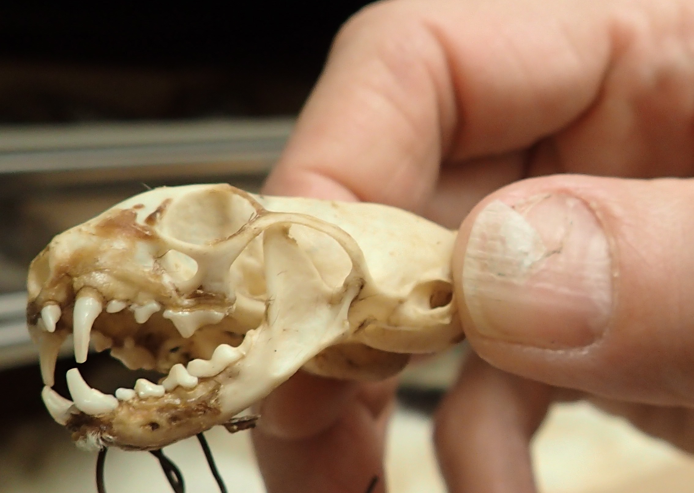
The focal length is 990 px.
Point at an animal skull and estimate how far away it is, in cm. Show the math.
Position in the image: (232, 302)
Edge pixels: (34, 337), (447, 268)
Span in the image = sqrt((447 - 34)**2 + (337 - 268)**2) = 419 px
Actual span ~ 4.3 cm
Depth = focal length * actual span / span in the image = 990 * 4.3 / 419 = 10.2 cm
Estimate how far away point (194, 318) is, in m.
0.099
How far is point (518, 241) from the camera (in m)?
0.110
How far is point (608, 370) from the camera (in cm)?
10.8
